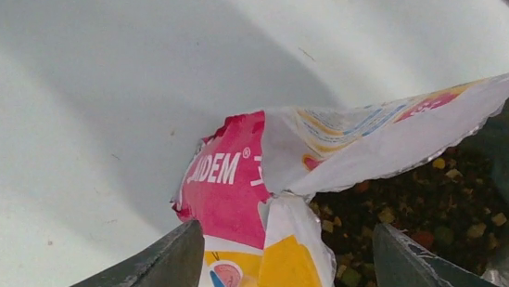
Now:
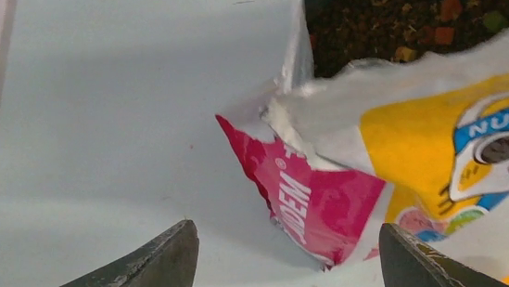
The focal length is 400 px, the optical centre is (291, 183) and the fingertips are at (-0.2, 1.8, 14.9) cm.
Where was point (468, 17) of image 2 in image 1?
[435, 255]
